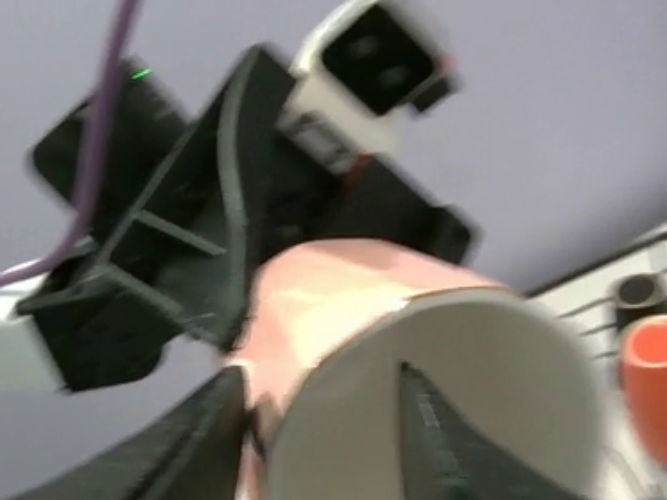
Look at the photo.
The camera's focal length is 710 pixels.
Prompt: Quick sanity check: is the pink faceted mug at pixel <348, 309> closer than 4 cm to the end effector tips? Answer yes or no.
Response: Yes

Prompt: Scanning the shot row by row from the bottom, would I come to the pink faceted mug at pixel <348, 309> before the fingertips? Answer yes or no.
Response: No

